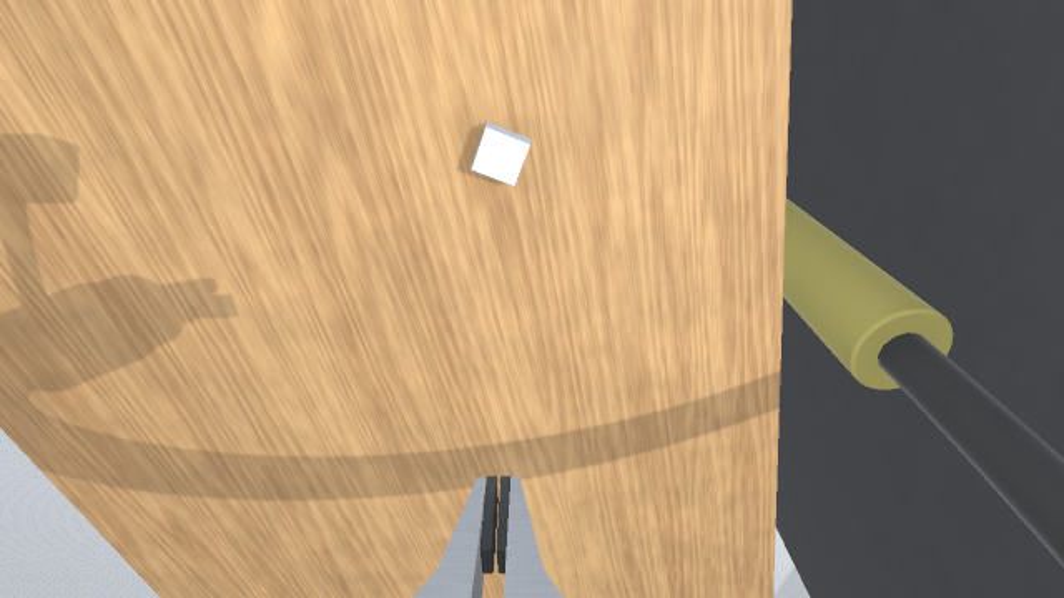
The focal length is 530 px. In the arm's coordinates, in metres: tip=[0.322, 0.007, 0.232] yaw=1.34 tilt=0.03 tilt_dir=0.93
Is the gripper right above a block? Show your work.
Block: pixel (501, 153)
Spot straight below the gripper: (511, 161)
Gap right in the picture ≈ -0.006 m
Gap up in the picture ≈ 0.006 m
Picture right, in the arm's axes = (cos(yaw), sin(yaw)) = (cos(1.34), sin(1.34)) = (0.229, 0.973)
Picture up, in the arm's axes = (-sin(yaw), cos(yaw)) = (-0.973, 0.229)
Move = gap right × picture right + gap up × picture up = -0.006 × (0.229, 0.973) + 0.006 × (-0.973, 0.229) = (-0.007, -0.004) m
Goal = tip + move = (0.322, 0.007) + (-0.007, -0.004) = (0.315, 0.003) m
Distance to move = √((-0.007)² + (-0.004)²) = 0.008 m
Lined up (within 0.02 m)? 0.008 < 0.02, so yes
